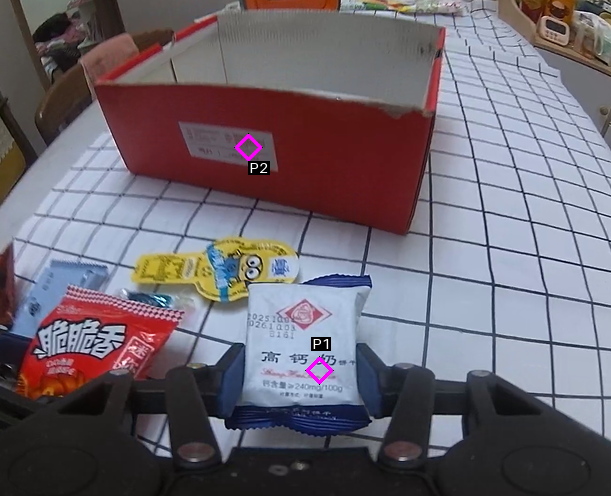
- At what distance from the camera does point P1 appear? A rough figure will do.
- 133 mm.
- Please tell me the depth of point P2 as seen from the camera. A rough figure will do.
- 240 mm.
